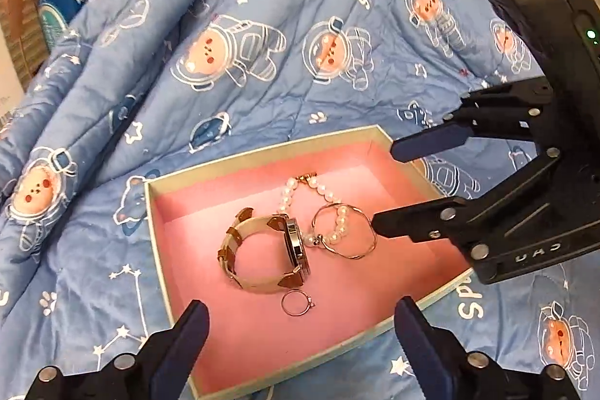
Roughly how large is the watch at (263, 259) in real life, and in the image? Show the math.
Real size: about 5.7 cm
Opposite edges: (258, 292), (272, 215)
Apparent size = sqrt((272 - 258)^2 + (292 - 215)^2) = 78 px
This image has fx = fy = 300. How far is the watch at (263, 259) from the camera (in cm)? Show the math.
Distance from the camera = focal length * real size / apparent size = 300 * 5.7 / 78 = 21.9 cm
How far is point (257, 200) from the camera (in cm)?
25.0
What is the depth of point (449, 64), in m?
0.398
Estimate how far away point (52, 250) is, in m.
0.187
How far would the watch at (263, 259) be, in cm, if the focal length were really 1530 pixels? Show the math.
Distance from the camera = focal length * real size / apparent size = 1530 * 5.7 / 78 = 111.8 cm
